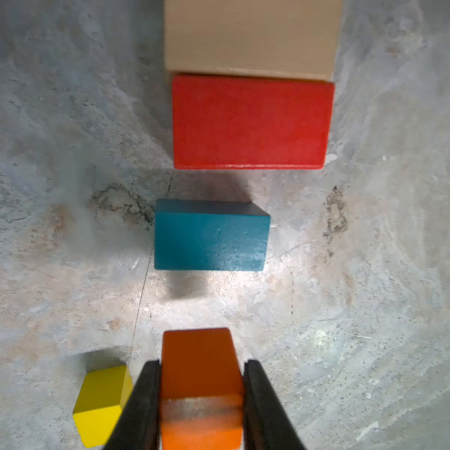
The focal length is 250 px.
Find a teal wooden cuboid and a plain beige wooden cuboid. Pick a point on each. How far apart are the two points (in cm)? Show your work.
Teal wooden cuboid: at (210, 235), depth ≈ 10.8 cm
Plain beige wooden cuboid: at (249, 39), depth ≈ 8.4 cm
Difference across the image ≈ 6.3 cm
Depth difference = 10.8 - 8.4 = 2.4 cm
Straight-line distance = √(difference across the image² + depth difference²) = √(6.3² + 2.4²) = 6.7 cm
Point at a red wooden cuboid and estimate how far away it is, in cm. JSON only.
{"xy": [249, 122], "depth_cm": 9.2}
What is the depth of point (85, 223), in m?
0.125
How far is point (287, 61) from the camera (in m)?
0.087
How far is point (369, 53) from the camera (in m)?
0.115
